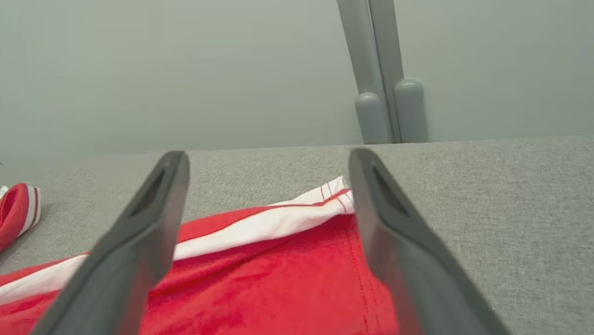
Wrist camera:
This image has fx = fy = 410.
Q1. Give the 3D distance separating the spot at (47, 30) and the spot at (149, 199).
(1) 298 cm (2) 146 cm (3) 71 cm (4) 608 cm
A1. 3

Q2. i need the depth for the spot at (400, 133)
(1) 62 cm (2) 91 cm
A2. 1

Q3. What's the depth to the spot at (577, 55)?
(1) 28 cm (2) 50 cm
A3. 2

